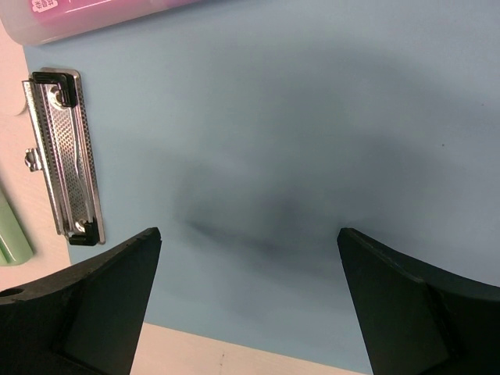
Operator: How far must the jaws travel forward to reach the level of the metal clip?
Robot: 55mm
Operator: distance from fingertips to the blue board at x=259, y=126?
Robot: 53mm
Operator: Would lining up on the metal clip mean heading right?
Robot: No
